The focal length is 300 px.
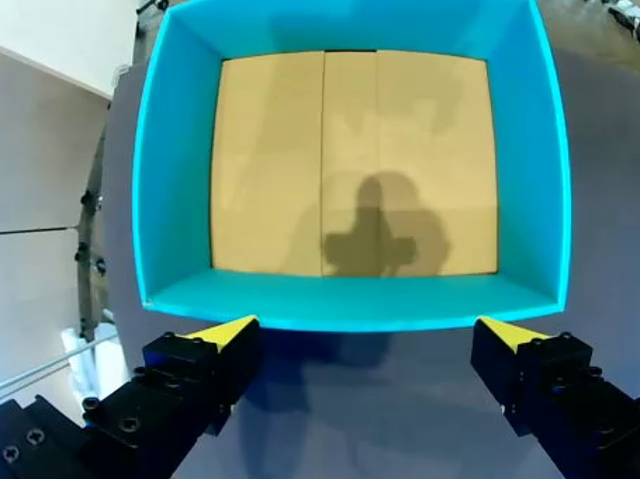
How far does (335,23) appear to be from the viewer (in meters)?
0.26

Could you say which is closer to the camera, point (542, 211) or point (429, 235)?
point (542, 211)

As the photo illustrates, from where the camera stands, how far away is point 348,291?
29.1 centimetres

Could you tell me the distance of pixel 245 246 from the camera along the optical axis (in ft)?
1.18

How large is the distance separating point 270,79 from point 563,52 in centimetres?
43.9

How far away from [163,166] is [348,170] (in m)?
0.20

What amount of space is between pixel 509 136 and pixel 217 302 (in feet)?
1.11

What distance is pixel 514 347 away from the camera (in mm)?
69

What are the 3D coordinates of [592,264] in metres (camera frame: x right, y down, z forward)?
(0.385, 0.050, 0.293)

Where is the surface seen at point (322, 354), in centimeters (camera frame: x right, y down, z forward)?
(0.0, 14.9, 36.5)

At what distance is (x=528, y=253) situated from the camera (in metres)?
0.24

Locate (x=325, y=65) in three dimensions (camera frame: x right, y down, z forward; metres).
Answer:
(0.000, -0.213, 0.322)

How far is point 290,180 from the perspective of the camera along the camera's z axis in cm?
34.4

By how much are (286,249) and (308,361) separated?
151mm

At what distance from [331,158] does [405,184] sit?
91 mm

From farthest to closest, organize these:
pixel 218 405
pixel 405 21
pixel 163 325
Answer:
pixel 163 325 > pixel 405 21 > pixel 218 405

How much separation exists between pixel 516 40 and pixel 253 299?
364 millimetres

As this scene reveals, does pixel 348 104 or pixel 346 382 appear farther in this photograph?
pixel 346 382

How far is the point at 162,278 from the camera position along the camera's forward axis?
0.874ft

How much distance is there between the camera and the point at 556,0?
802 millimetres

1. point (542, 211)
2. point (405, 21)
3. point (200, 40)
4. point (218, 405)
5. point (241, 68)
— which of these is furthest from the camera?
point (241, 68)

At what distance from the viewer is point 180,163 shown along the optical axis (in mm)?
293

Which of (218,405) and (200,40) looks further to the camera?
(200,40)
